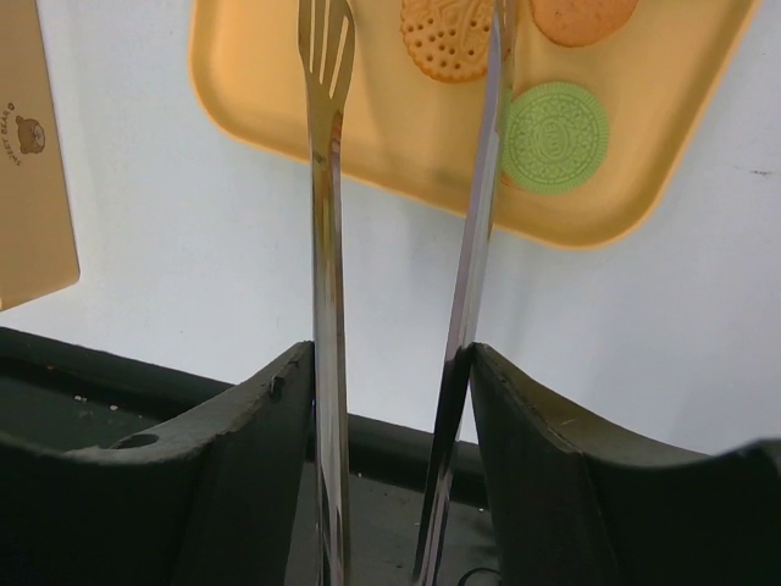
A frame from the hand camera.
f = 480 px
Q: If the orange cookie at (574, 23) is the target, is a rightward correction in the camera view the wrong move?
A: No.
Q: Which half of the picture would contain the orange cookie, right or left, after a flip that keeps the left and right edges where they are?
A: Right.
